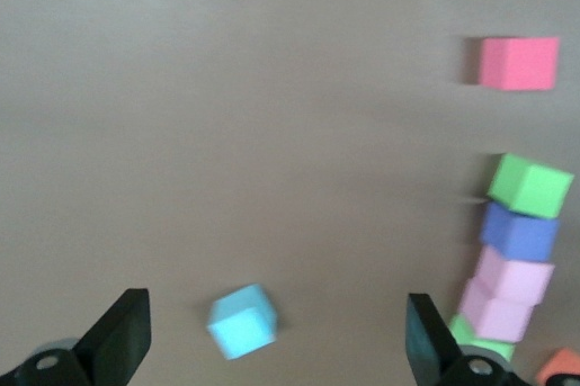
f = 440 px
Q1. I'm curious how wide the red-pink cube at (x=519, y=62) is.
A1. About 6.1 centimetres.

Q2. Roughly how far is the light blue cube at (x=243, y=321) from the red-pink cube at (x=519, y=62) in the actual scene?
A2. About 46.2 centimetres.

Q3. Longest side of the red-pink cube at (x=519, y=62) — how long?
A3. About 9.0 centimetres.

